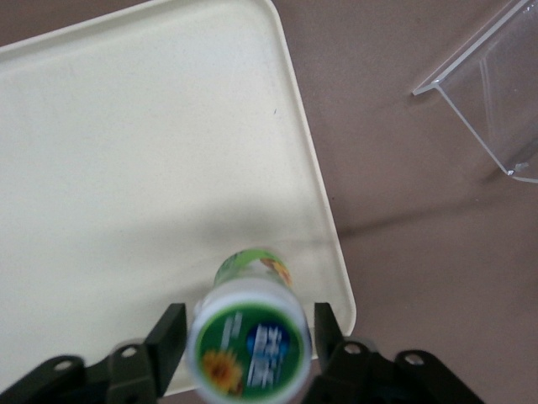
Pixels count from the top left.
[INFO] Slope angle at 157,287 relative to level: 0°
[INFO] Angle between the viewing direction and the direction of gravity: 7°
